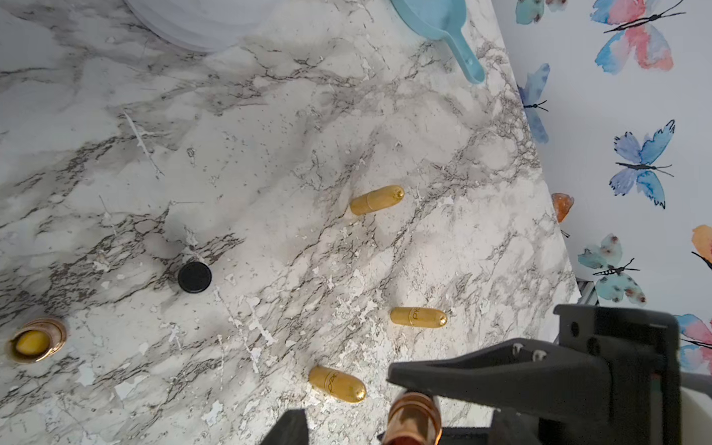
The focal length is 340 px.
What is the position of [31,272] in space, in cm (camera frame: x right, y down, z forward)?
(-19.4, 2.9, 23.0)

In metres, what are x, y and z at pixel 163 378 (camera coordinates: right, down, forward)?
(-0.135, 0.104, 0.256)

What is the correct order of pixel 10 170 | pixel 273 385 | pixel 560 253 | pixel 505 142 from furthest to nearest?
pixel 560 253
pixel 505 142
pixel 273 385
pixel 10 170

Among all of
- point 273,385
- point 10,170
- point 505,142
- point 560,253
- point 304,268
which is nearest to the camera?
point 10,170

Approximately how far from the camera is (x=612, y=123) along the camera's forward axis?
562 mm

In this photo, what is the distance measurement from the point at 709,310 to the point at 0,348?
0.904 meters

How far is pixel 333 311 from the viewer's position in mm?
335

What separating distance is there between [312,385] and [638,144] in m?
0.641

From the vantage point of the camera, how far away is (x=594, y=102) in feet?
1.878

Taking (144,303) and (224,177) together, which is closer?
(144,303)

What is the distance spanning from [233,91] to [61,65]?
107 mm

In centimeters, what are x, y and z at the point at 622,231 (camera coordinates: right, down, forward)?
(52.2, 1.6, 60.4)

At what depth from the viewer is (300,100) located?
0.346m

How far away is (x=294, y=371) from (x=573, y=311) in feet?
0.787

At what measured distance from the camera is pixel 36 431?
0.221 metres

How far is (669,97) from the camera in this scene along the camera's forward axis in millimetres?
492

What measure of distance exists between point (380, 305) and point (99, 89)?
286 mm

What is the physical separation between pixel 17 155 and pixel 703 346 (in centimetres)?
95.8

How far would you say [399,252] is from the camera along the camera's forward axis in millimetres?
390

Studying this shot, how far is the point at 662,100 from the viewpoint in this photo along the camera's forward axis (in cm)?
49.9

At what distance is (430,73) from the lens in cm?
46.3

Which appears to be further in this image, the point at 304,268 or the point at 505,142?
the point at 505,142

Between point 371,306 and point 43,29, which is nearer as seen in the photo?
point 43,29
